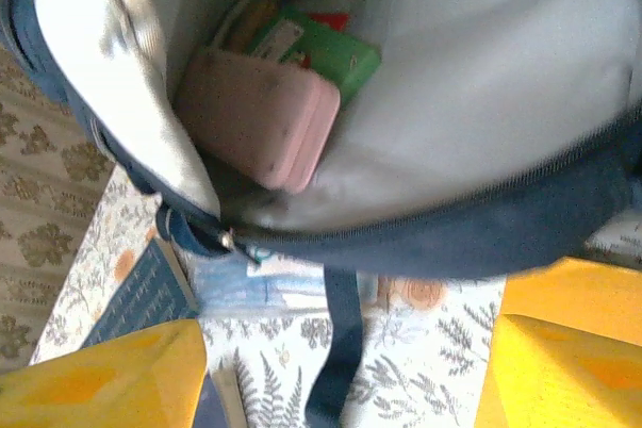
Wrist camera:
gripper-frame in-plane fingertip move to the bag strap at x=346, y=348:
3 mm to the right, 163 mm down.
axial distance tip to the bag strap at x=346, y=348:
147 mm.
